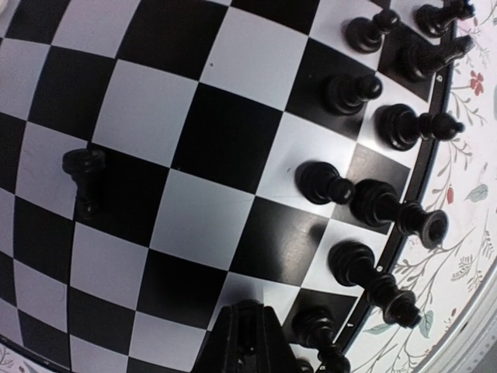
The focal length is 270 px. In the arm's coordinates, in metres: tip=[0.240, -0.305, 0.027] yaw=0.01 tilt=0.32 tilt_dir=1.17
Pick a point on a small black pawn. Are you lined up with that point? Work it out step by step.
Small black pawn: at (83, 163)
Spot straight below the gripper: (247, 316)
Gap right in the picture ≈ -0.054 m
Gap up in the picture ≈ 0.060 m
Picture right, in the arm's axes = (cos(yaw), sin(yaw)) = (cos(0.01), sin(0.01)) = (1.000, 0.010)
Picture up, in the arm's axes = (-sin(yaw), cos(yaw)) = (-0.010, 1.000)
Move = gap right × picture right + gap up × picture up = -0.054 × (1.000, 0.010) + 0.060 × (-0.010, 1.000) = (-0.055, 0.059) m
Target = tip + move = (0.240, -0.305) + (-0.055, 0.059) = (0.185, -0.246) m
Distance to move = √((-0.055)² + 0.059²) = 0.081 m
Lined up (within 0.02 m)? 0.081 ≥ 0.02, so no
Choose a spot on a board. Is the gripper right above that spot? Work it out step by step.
Board: at (196, 93)
Spot straight below the gripper: (247, 316)
Gap right in the picture ≈ -0.016 m
Gap up in the picture ≈ 0.082 m
Picture right, in the arm's axes = (cos(yaw), sin(yaw)) = (cos(0.01), sin(0.01)) = (1.000, 0.010)
Picture up, in the arm's axes = (-sin(yaw), cos(yaw)) = (-0.010, 1.000)
Move = gap right × picture right + gap up × picture up = -0.016 × (1.000, 0.010) + 0.082 × (-0.010, 1.000) = (-0.017, 0.082) m
Target = tip + move = (0.240, -0.305) + (-0.017, 0.082) = (0.223, -0.223) m
Distance to move = √((-0.017)² + 0.082²) = 0.084 m
Lined up (within 0.02 m)? 0.084 ≥ 0.02, so no
